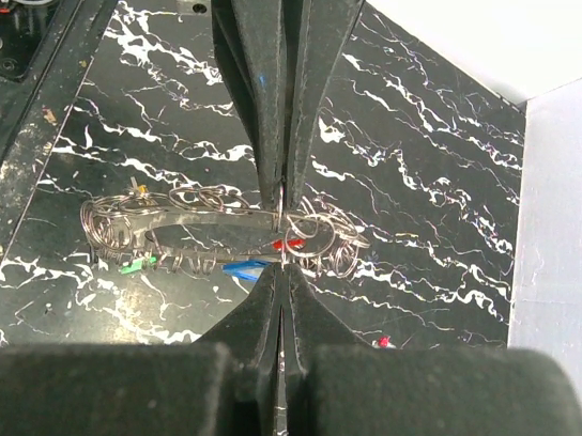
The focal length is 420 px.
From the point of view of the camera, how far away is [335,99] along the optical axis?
0.57 meters

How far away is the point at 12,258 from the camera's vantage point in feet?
1.20

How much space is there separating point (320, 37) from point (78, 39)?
0.39 m

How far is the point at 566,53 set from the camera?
0.70 m

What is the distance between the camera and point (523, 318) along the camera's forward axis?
2.236 feet

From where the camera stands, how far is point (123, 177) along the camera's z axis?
16.67 inches

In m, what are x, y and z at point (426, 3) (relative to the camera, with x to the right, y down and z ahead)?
(0.219, -0.347, 0.675)

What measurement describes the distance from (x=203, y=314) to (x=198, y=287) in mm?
29

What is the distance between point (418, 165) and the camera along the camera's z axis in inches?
25.14

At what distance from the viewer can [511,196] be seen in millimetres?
745

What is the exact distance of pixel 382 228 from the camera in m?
0.58

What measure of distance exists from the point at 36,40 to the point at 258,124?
1.232 feet

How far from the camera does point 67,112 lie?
0.41 meters

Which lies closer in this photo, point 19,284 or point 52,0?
point 19,284

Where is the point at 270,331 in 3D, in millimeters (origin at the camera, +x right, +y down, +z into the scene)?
(-4, 23, 86)

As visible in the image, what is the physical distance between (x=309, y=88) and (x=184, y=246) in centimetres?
33.8

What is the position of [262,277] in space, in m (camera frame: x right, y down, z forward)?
(-0.009, 0.018, 0.126)

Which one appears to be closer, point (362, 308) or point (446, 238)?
point (362, 308)

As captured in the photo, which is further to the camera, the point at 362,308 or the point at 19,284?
the point at 362,308

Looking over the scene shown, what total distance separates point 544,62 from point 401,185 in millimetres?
377

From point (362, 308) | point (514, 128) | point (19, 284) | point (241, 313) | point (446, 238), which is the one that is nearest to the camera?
point (241, 313)

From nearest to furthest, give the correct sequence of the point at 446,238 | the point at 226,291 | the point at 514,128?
the point at 226,291, the point at 446,238, the point at 514,128

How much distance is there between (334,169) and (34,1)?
0.37 m
